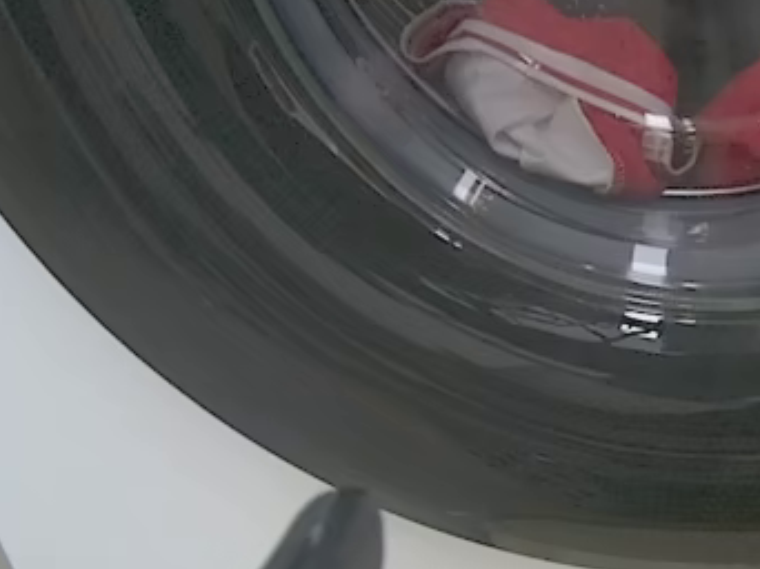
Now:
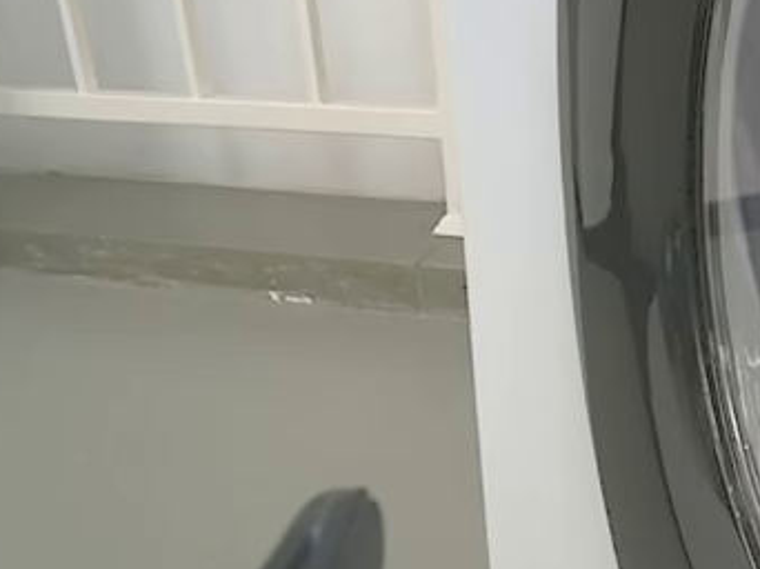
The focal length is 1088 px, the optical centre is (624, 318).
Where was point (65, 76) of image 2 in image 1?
out of view
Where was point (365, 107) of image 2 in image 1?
out of view
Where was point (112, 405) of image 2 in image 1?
out of view
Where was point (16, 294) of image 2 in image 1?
out of view
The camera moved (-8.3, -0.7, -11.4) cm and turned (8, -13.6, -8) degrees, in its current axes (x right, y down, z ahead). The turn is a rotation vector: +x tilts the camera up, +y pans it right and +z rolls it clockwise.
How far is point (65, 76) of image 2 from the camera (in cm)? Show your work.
Same point in image 1: out of view, so can't triangulate
Depth by eye ≈ 131.4 cm
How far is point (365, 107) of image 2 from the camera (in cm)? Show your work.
Same point in image 1: out of view, so can't triangulate
Depth by eye ≈ 124.7 cm
